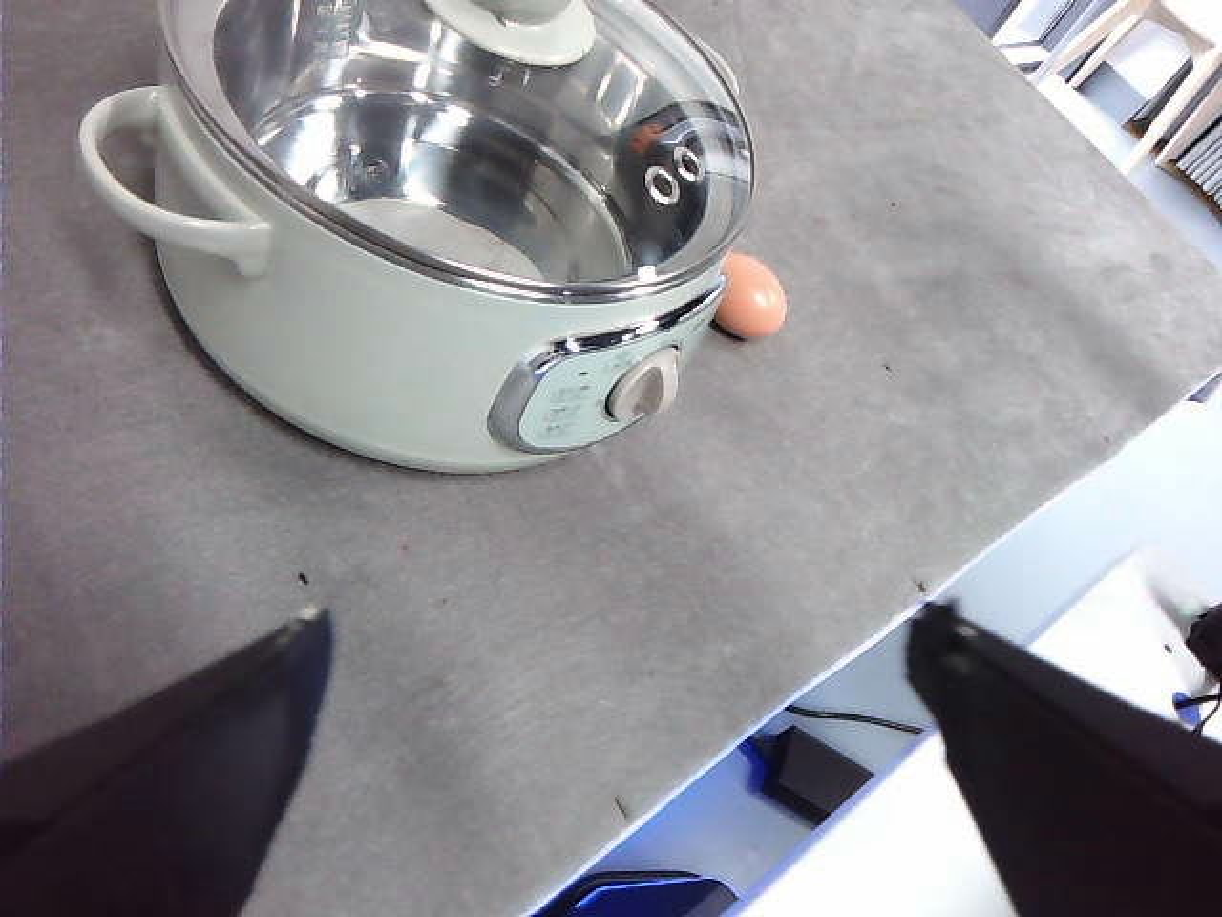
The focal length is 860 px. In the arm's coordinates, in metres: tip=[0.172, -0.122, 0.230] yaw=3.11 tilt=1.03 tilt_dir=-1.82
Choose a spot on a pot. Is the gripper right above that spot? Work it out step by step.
Pot: at (365, 325)
Spot straight below the gripper: (402, 898)
Offset right in the image ≈ -0.052 m
Offset up in the image ≈ 0.160 m
Image right, in the arm's axes = (cos(yaw), sin(yaw)) = (cos(3.11), sin(3.11)) = (-1.000, 0.032)
Image up, in the arm's axes = (-sin(yaw), cos(yaw)) = (-0.032, -1.000)
Move = offset right × image right + offset up × image up = -0.052 × (-1.000, 0.032) + 0.160 × (-0.032, -1.000) = (0.047, -0.162) m
Goal = tip + move = (0.172, -0.122) + (0.047, -0.162) = (0.219, -0.284) m
Length of the move = √(0.047² + (-0.162)²) = 0.169 m
Lined up (within 0.02 m)? 0.169 ≥ 0.02, so no
